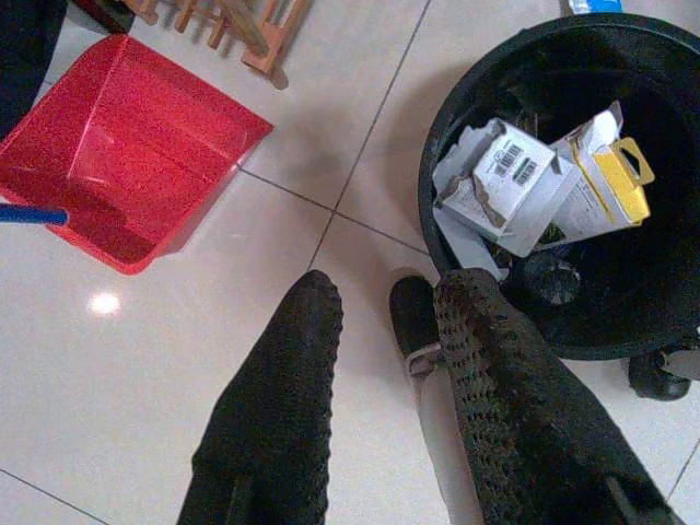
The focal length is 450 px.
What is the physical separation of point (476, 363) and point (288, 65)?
621 mm

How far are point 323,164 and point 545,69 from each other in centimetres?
30.1

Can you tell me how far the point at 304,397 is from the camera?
0.212ft

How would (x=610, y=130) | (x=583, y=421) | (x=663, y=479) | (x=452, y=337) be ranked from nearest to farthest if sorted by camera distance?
(x=583, y=421) < (x=452, y=337) < (x=610, y=130) < (x=663, y=479)

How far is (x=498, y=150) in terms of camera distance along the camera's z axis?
460mm

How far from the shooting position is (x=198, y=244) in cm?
64.0

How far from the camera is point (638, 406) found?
599 mm

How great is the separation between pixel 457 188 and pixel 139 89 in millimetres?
457

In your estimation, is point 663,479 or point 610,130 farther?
point 663,479

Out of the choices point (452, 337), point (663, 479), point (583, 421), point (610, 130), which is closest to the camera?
point (583, 421)

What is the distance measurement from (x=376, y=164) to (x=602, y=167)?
27.5cm

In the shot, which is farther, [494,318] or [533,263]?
[533,263]

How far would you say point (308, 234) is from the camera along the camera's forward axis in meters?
0.627

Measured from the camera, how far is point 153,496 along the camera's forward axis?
0.660 metres

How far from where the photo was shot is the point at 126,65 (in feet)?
1.985

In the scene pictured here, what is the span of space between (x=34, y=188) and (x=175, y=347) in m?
0.271

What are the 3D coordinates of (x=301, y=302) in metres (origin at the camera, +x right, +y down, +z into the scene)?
(-0.010, 0.007, 0.087)

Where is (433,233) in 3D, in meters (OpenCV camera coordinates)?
(0.074, -0.028, 0.404)

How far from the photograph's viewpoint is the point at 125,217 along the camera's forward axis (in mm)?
628

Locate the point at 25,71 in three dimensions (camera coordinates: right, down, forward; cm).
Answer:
(-42.8, -25.3, 57.9)

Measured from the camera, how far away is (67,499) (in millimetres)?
673

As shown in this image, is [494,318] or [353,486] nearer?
[494,318]

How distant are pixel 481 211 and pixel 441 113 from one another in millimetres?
119
